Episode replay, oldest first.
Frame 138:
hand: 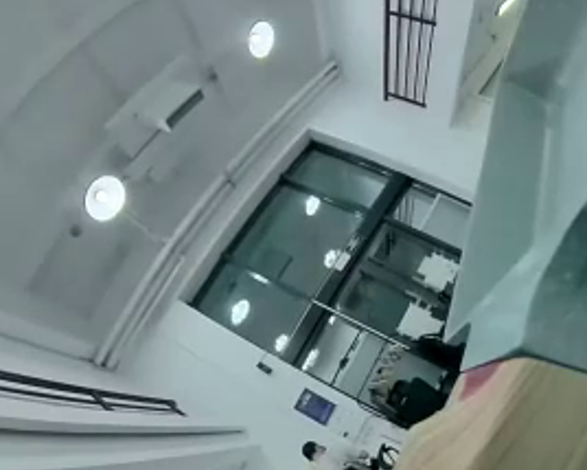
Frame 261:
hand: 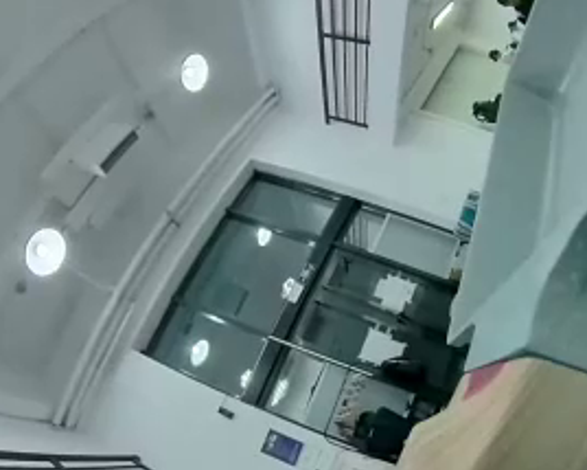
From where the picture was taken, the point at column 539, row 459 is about 0.04 m away.
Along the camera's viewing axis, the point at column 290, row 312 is 4.63 m out.
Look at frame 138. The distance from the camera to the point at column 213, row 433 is 3.42 m.
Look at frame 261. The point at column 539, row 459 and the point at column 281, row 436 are 4.17 m apart.
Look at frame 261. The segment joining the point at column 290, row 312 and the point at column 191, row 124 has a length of 3.29 m.
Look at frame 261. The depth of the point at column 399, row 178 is 4.98 m.
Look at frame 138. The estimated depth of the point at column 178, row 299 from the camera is 4.91 m.
